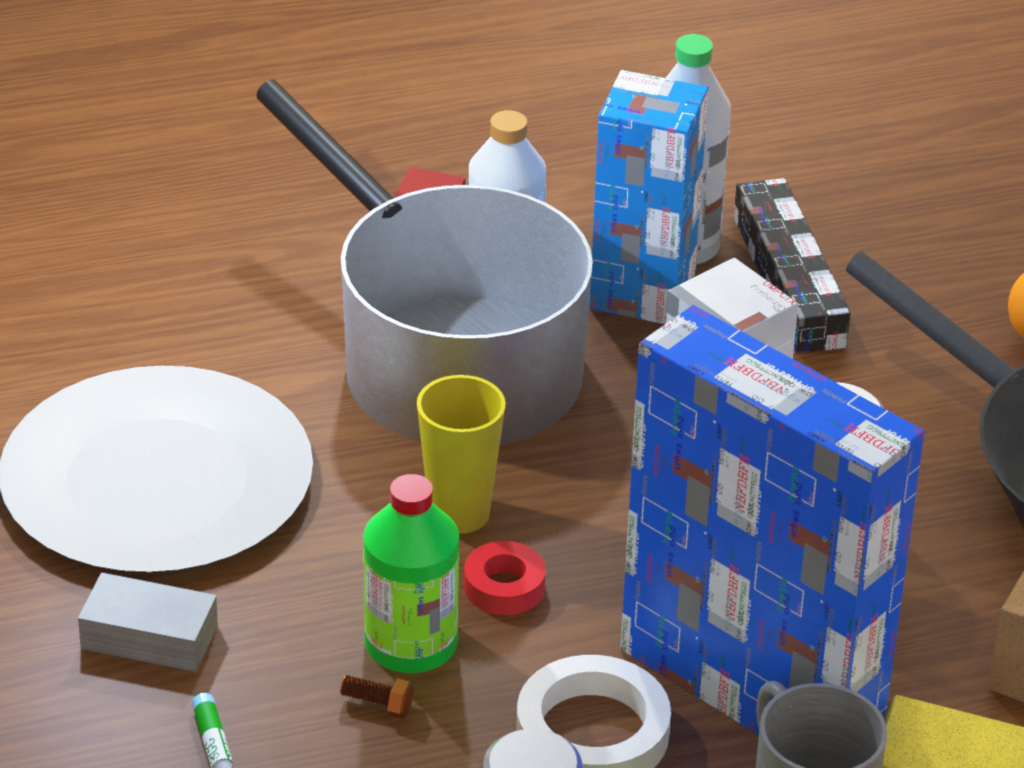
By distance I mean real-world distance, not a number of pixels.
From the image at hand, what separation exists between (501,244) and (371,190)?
0.121 metres

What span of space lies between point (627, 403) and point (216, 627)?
1.356 feet

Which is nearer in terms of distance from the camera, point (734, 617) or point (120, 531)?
point (734, 617)

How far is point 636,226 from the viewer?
8.640 ft

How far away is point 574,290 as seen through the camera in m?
2.627

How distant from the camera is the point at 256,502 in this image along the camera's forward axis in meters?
2.491

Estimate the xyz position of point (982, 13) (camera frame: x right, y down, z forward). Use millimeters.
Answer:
(448, -353, 3066)

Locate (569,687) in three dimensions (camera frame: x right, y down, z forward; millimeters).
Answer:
(42, 221, 2341)

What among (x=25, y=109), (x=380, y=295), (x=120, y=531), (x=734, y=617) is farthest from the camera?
(x=25, y=109)

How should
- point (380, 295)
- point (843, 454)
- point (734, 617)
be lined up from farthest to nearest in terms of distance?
point (380, 295) → point (734, 617) → point (843, 454)

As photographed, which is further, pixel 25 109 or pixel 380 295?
pixel 25 109

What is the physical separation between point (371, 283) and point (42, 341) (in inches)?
10.85

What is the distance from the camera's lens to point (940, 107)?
2943 millimetres

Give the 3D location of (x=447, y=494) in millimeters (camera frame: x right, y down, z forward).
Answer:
(-49, 84, 2454)

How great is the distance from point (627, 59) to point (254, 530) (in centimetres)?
74.0

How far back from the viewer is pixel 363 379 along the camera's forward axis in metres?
2.570

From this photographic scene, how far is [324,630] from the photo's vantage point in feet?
7.865

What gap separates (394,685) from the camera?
2319 millimetres

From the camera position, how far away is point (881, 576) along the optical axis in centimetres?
219.1

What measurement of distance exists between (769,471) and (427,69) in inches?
35.73

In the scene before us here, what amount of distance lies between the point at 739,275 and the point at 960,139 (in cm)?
53.8

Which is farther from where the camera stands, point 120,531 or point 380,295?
point 380,295

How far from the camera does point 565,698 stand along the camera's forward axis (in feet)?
7.698
